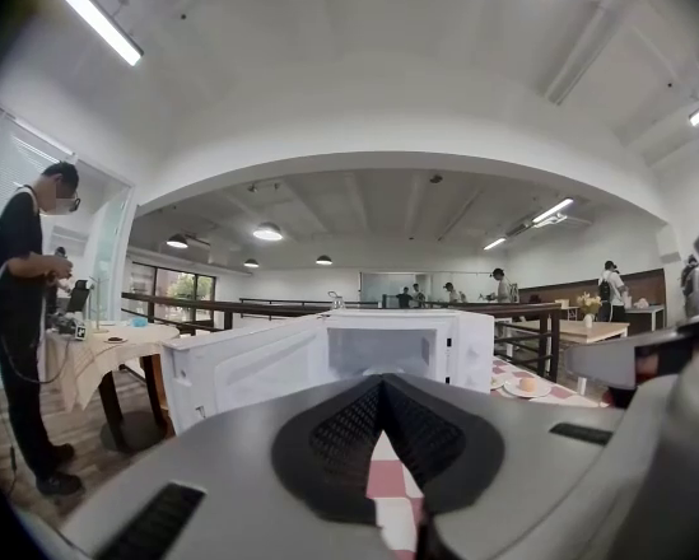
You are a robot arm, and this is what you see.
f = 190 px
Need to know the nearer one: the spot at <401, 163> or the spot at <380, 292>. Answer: spot at <401, 163>
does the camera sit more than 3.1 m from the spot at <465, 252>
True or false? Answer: true
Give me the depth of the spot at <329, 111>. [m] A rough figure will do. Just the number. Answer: 1.3
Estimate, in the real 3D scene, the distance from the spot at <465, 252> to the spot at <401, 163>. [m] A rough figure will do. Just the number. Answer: 3.7
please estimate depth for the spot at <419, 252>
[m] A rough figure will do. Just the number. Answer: 4.3
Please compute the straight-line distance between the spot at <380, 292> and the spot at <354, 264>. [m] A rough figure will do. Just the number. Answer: 0.9
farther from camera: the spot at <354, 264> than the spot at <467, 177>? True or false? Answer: true
